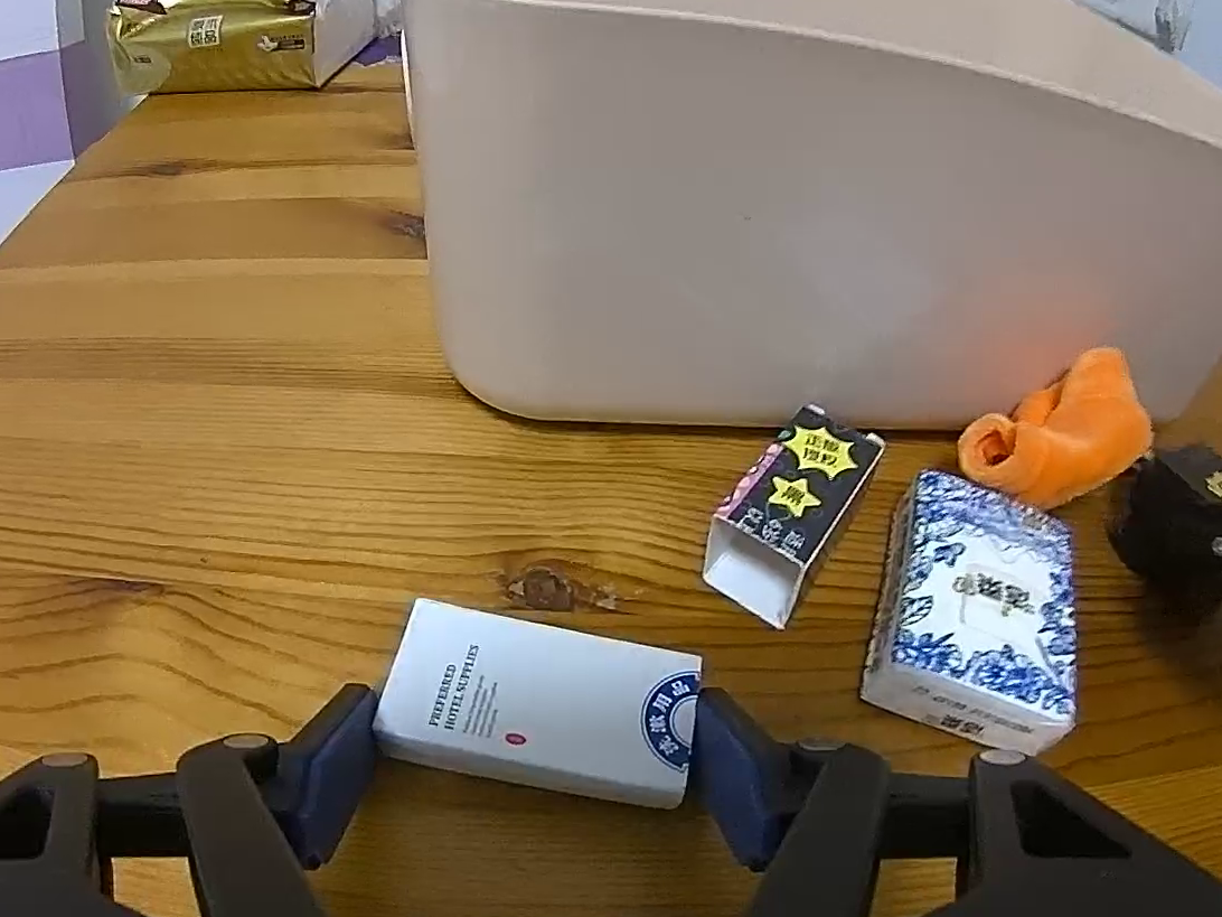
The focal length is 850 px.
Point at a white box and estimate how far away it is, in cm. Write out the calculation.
Location: (488, 695)
Edges: (523, 783), (556, 627)
Apparent span = sqrt((556 - 523)^2 + (783 - 627)^2) = 159 px
Physical span: about 3.1 cm
Distance = focal length * physical span / apparent span = 850 * 3.1 / 159 = 16.6 cm
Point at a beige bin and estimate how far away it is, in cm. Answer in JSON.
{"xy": [736, 170], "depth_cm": 16.1}
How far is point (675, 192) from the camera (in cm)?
16.6
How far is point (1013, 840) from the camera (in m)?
0.07
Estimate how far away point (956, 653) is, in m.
0.17
